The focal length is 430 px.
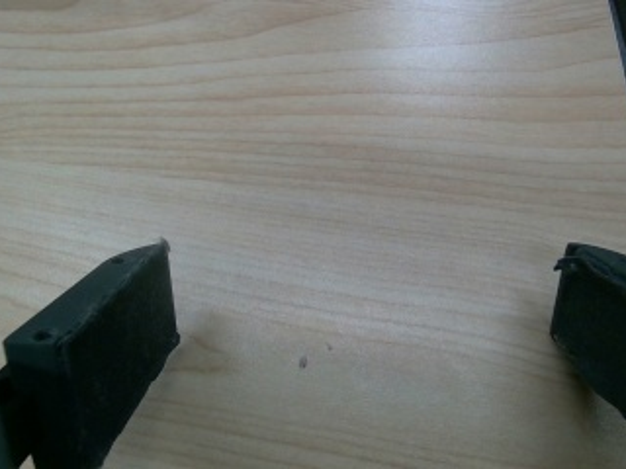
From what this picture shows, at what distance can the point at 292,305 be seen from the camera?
0.11 metres

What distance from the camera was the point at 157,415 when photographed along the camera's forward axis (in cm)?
10.1

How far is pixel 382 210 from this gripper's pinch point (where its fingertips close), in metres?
0.02

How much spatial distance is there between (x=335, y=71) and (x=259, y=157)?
44mm

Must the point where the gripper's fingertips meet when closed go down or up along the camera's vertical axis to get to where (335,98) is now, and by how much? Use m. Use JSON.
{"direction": "up", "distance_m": 0.053}

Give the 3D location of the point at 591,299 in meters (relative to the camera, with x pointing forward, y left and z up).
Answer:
(0.075, -0.051, -0.012)

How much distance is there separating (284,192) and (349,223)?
0.073 ft

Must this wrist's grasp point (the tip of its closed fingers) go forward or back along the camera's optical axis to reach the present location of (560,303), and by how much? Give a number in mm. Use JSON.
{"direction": "back", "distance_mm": 29}

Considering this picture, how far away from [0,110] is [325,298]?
137 millimetres

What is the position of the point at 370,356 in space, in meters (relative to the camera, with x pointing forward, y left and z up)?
(0.103, -0.014, -0.030)

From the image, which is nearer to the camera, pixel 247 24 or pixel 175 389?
pixel 175 389

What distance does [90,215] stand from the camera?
130 mm

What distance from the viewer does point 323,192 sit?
4.97 inches

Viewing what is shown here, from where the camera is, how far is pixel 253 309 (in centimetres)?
11.1

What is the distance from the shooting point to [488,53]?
0.483 feet

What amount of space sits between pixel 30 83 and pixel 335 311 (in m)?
0.14

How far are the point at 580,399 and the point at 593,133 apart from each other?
3.18 inches

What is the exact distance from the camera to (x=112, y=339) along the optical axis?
6.8cm

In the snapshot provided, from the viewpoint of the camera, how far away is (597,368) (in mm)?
75

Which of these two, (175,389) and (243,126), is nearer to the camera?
(175,389)

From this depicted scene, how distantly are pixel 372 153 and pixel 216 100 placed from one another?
5.8cm

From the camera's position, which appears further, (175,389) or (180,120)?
(180,120)

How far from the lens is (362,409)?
0.10m

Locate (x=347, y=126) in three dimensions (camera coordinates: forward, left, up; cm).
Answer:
(13.8, -1.1, 3.5)

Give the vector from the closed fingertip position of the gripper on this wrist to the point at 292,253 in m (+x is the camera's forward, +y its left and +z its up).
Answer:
(0.006, 0.018, 0.001)
